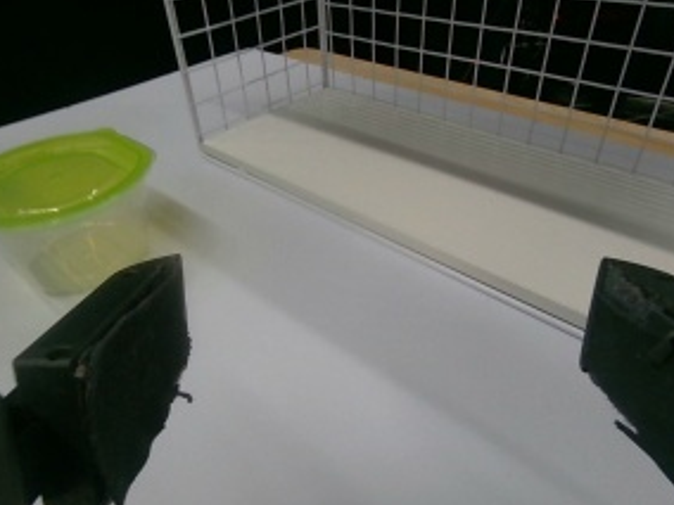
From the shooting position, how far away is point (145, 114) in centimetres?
51.7

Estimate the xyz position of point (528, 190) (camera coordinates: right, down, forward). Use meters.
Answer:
(0.126, -0.041, 0.343)

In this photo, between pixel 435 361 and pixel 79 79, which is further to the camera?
pixel 79 79

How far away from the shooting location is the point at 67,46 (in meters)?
0.606

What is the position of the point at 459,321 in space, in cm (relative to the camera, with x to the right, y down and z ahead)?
(6.4, 3.6, 27.2)

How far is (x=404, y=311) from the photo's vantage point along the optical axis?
0.279 meters

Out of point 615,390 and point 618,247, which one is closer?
point 615,390

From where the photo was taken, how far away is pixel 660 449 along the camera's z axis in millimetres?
76

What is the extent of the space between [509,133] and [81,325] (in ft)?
1.307

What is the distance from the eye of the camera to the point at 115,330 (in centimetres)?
7.0

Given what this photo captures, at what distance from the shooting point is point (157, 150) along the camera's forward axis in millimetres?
451

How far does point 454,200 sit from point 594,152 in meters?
0.135

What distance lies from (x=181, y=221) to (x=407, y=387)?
0.203m

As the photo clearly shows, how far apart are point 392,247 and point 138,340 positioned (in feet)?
0.834

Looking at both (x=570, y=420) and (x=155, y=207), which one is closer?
(x=570, y=420)

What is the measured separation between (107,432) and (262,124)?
0.404 meters

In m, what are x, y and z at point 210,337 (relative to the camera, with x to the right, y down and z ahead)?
(-0.067, 0.045, 0.269)

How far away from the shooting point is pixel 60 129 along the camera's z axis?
0.497 m

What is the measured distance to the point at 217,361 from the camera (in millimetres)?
256

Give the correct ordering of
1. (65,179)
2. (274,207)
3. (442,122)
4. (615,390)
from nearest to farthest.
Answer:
(615,390), (65,179), (274,207), (442,122)

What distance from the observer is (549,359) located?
0.817ft

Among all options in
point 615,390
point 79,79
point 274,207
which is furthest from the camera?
point 79,79

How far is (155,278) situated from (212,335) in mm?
194
